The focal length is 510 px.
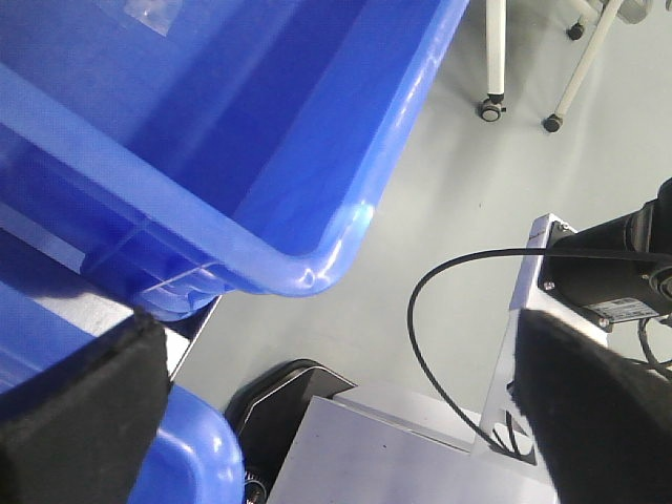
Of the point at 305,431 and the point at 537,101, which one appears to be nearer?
the point at 305,431

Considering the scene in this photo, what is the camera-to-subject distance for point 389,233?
1.30 metres

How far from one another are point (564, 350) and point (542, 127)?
5.827 feet

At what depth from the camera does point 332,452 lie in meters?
0.81

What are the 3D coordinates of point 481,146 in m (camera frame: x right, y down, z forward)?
(0.434, -0.247, 1.551)

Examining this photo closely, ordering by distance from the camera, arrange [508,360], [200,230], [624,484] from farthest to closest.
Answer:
1. [508,360]
2. [200,230]
3. [624,484]

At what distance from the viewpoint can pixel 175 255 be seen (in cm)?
20.3

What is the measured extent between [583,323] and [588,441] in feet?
1.39

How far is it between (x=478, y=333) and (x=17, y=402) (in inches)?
53.86

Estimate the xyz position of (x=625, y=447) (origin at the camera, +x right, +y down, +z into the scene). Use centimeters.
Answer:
(4.4, 3.3, 7.8)

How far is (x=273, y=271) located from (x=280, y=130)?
214 millimetres

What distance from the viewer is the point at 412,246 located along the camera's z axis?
132.3cm

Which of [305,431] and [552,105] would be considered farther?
[552,105]

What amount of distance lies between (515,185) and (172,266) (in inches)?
58.60

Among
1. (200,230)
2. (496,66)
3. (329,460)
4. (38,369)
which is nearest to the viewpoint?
(38,369)

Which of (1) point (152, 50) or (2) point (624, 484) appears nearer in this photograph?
(2) point (624, 484)

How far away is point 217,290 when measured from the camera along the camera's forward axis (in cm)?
23.2

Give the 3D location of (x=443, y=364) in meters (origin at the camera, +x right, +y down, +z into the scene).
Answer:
(0.264, 0.337, 1.276)

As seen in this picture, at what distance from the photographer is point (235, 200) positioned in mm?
339

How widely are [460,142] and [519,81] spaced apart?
40.6 centimetres

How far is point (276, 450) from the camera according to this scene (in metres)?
0.92

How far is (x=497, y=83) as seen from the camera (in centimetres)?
145.9

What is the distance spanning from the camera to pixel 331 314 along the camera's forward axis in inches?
45.54
